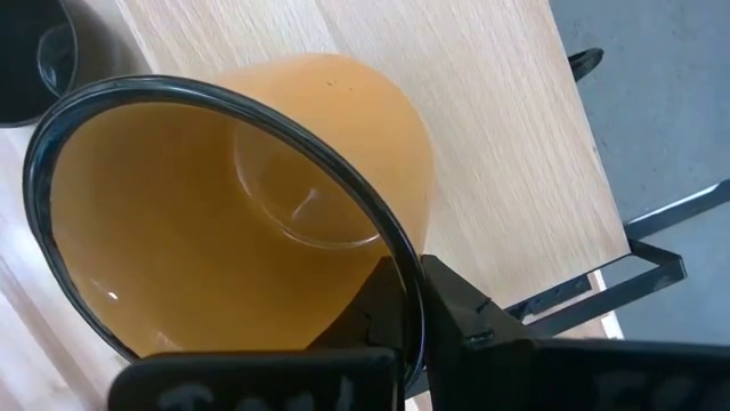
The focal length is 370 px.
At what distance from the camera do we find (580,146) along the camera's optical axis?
0.20 metres

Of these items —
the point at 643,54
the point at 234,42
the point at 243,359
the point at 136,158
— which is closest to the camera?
the point at 243,359

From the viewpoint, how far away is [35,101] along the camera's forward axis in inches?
11.39

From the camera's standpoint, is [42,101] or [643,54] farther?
[643,54]

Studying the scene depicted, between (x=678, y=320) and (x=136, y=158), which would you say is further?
(x=678, y=320)

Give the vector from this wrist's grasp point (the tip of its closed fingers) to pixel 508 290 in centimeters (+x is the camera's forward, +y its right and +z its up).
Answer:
(10.2, 7.0, -2.8)

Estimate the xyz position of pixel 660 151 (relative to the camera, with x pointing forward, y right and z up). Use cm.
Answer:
(112.9, 90.9, 17.6)

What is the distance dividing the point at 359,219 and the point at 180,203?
0.08 metres

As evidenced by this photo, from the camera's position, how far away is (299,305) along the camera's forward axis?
161 mm

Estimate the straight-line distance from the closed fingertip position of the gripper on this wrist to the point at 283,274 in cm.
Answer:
7.8

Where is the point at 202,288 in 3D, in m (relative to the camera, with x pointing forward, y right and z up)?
(0.149, -0.066, -0.032)

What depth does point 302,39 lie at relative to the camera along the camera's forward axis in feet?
0.59

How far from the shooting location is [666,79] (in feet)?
3.56

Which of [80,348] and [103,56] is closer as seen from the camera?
[103,56]

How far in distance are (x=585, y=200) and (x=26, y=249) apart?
1.508 feet

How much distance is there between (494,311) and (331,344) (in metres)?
0.03

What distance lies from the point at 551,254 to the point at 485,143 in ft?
0.24

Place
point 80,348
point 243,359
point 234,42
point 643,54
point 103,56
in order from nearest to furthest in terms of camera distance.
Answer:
point 243,359, point 234,42, point 103,56, point 80,348, point 643,54

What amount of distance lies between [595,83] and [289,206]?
3.949 feet

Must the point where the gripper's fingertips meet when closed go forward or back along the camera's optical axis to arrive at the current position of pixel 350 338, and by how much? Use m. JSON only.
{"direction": "back", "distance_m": 0.048}

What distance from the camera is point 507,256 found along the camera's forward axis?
207 mm

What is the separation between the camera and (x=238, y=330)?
0.476 ft

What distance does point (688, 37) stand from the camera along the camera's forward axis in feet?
3.49

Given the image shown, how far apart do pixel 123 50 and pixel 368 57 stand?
0.824 feet

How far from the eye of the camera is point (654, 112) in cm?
110.4

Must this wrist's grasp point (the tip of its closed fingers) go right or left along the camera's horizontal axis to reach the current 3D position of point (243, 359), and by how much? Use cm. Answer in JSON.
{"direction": "left", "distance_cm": 2.2}

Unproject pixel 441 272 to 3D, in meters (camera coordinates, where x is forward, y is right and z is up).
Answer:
(0.093, 0.019, -0.016)
